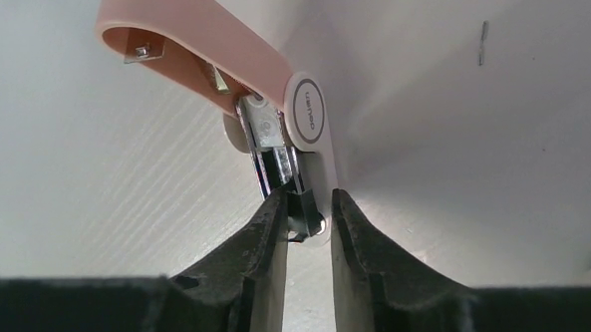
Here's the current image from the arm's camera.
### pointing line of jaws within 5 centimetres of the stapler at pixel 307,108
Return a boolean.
true

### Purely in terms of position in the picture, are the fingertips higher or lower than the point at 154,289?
higher

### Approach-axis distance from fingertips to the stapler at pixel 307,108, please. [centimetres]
1.6

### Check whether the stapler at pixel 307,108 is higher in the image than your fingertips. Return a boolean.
true

